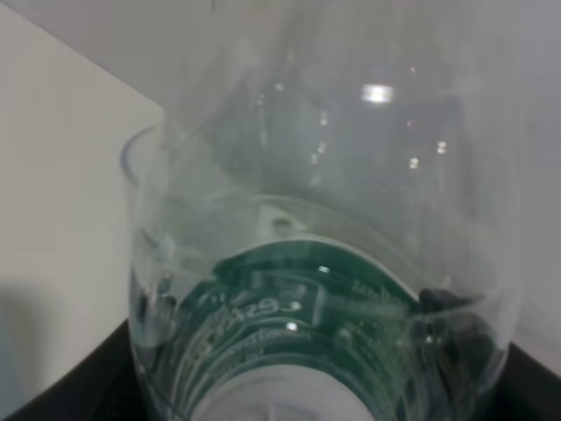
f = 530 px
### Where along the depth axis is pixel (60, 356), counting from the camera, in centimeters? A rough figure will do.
It's 29 cm away.

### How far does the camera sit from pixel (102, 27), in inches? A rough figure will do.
Looks like 16 in.

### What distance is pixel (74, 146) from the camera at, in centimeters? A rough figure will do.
Roughly 43 cm.

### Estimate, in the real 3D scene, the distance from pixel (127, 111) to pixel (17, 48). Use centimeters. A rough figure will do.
About 12 cm.

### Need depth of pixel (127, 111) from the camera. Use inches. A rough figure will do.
Close to 19 in.

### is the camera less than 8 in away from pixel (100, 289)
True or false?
false

